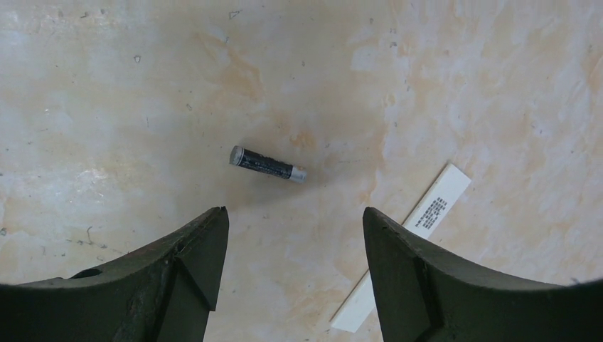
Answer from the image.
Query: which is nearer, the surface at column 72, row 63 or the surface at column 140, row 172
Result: It looks like the surface at column 72, row 63 is nearer.
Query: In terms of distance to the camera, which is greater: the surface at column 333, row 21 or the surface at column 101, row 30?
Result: The surface at column 333, row 21, by depth.
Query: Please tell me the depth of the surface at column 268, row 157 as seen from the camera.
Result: Close to 167 millimeters.
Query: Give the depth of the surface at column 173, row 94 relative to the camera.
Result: It's 142 millimeters away.
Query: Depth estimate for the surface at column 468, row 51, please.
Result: Roughly 190 millimeters from the viewpoint.
